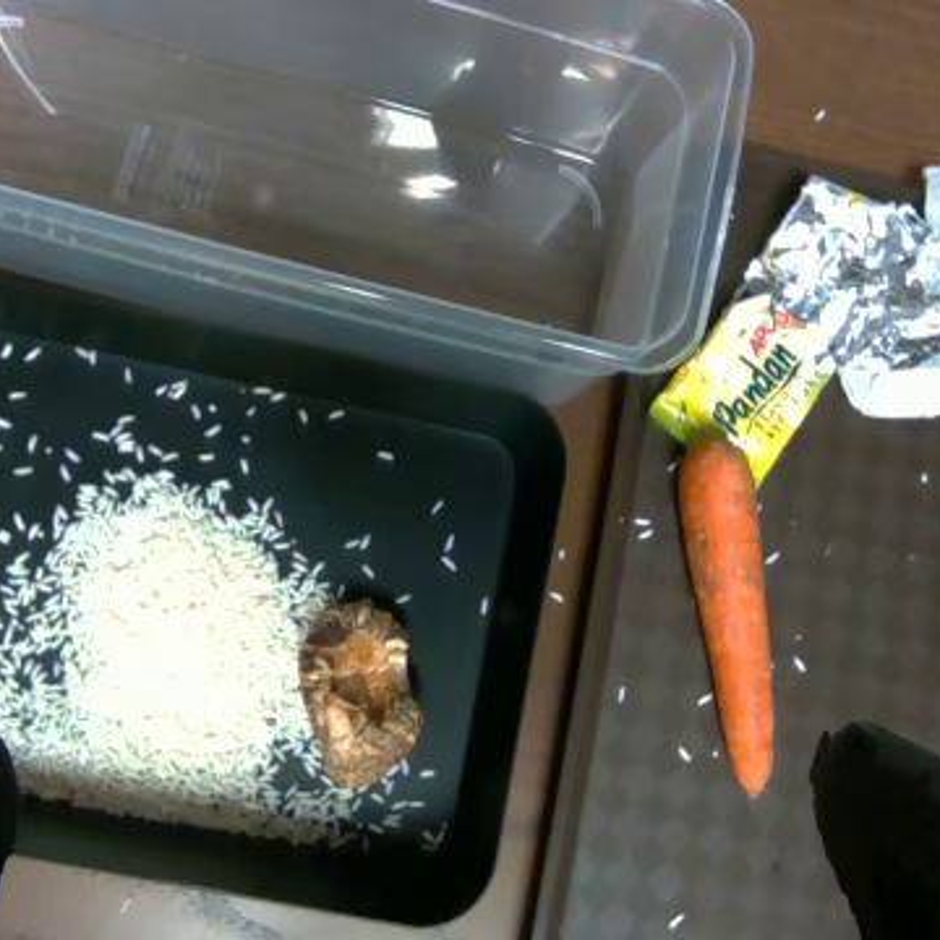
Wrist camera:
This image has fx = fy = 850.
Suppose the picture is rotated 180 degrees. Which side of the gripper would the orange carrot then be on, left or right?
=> Left.
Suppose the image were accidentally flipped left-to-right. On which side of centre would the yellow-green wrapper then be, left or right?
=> Left.
